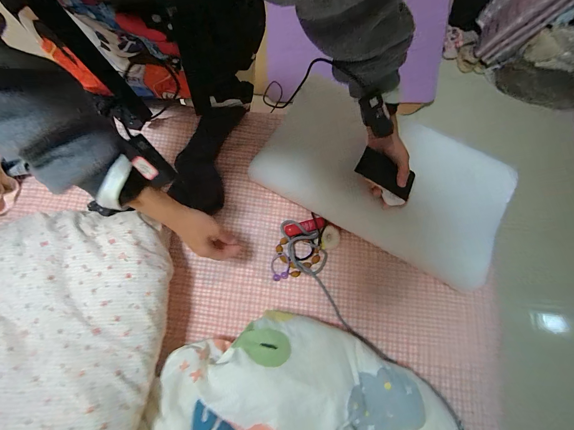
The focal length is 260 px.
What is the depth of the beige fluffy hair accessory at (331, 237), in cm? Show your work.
Endpoints: (330, 225), (330, 249)
Real span ≈ 5.4 cm
Span in the image = 249 − 225 = 24 px
Depth = focal length × real span ÷ span in the image = 260 × 5.4 ÷ 24 = 58.5 cm
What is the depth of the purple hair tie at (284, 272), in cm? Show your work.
Endpoints: (277, 254), (277, 281)
Real span ≈ 5.9 cm
Span in the image = 281 − 254 = 27 px
Depth = focal length × real span ÷ span in the image = 260 × 5.9 ÷ 27 = 56.8 cm
